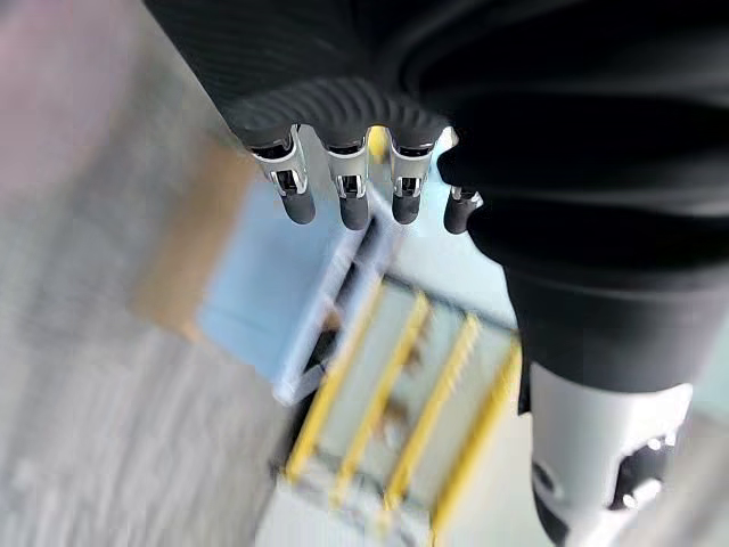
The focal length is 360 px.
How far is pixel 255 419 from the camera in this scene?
1455mm

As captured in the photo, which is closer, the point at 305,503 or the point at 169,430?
the point at 169,430

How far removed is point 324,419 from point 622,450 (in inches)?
78.48

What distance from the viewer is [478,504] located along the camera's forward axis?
69.59 inches

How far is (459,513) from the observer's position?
70.18 inches

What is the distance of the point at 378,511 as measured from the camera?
6.048ft

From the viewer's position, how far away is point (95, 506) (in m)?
0.87

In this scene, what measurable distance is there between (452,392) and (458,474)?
38.8cm

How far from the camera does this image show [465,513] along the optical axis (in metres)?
1.78

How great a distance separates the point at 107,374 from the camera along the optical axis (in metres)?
0.76

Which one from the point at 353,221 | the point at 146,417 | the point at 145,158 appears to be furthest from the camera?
the point at 146,417

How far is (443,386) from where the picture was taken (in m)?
1.80

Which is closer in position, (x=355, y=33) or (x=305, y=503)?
(x=355, y=33)

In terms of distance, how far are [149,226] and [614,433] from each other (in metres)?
0.81

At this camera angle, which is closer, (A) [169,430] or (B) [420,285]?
(A) [169,430]

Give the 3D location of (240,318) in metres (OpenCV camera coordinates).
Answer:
(-0.264, 0.050, 0.715)

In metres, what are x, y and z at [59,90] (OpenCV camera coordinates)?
(-0.412, -0.267, 0.466)

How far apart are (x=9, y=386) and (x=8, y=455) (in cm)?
15.2

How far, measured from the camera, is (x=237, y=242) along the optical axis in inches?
28.39

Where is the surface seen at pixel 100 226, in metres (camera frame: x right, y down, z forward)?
(-0.464, -0.115, 0.611)

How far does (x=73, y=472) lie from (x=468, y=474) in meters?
1.56

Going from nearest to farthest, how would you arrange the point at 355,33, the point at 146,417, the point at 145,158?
the point at 355,33, the point at 145,158, the point at 146,417

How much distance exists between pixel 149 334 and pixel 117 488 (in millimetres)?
443
